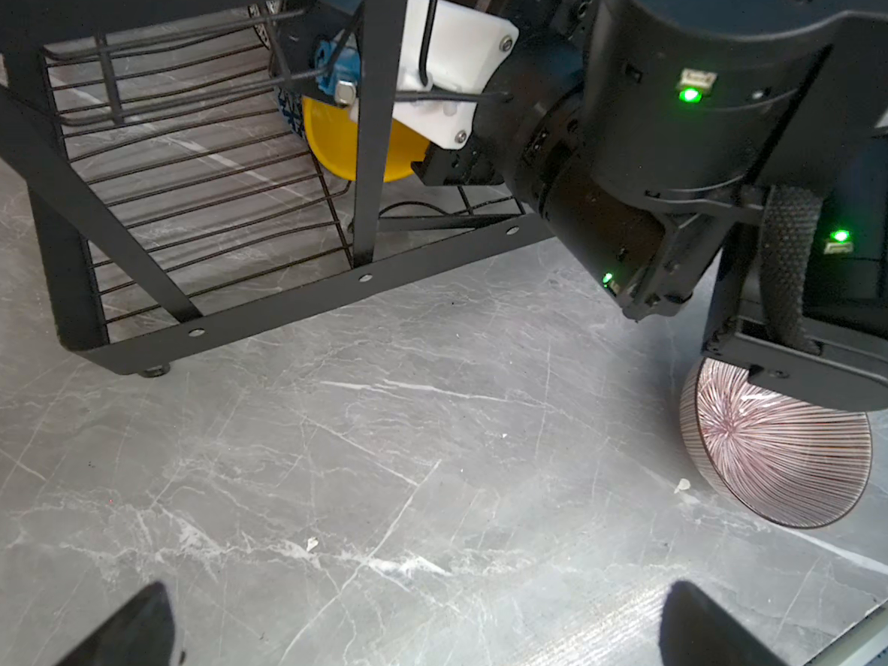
The dish rack at column 206, row 240 lies at roughly 33.9 centimeters from the camera.
In the left-right direction, the dish rack at column 206, row 240 is displaced from the claw by 14.7 centimeters left.
